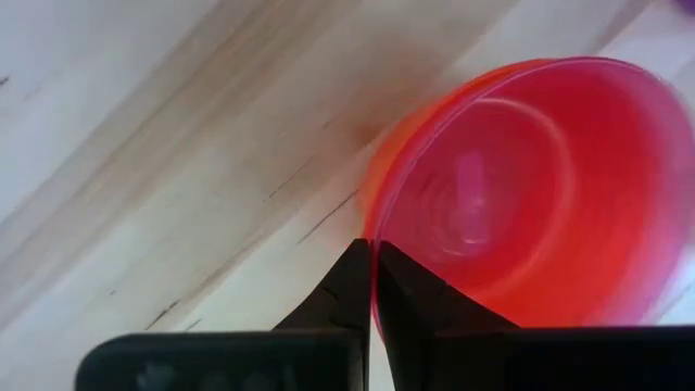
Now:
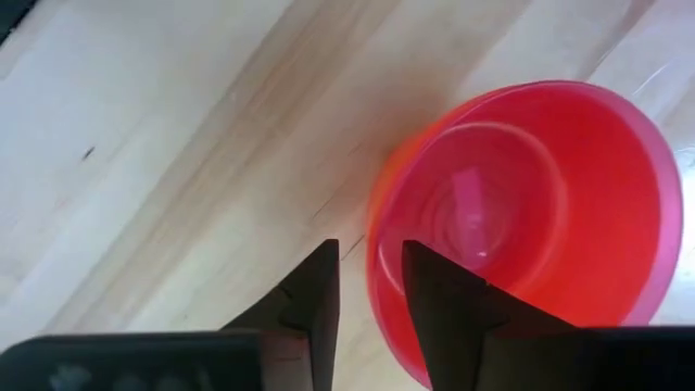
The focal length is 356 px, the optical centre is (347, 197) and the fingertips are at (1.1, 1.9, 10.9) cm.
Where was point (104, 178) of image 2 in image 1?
[22, 120]
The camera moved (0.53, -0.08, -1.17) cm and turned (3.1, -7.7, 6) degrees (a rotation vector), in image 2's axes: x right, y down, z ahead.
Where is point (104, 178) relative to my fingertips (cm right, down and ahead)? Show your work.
Same point in image 1: (22, 120)
Lens distortion: small
Corrected for the turn = (22, 120) rotated by (-3.1, 7.7, -6) degrees = (98, 175)
Shift in x = 98 - 104 = -6 px, too small to triangulate
Depth: about 13.8 cm
Right of the camera = (x - centre x) * depth / focal length = (104 - 347) * 13.8 / 356 = -9.4 cm
Down from the camera = (y - centre y) * depth / focal length = (178 - 197) * 13.8 / 356 = -0.7 cm
From the fingertips = (right, down, depth) - fingertips = (-9.4, -0.7, 13.8) - (1.1, 1.9, 10.9) = (-10.5, -2.6, 2.9) cm
Would closing now pinch that exact spot? no
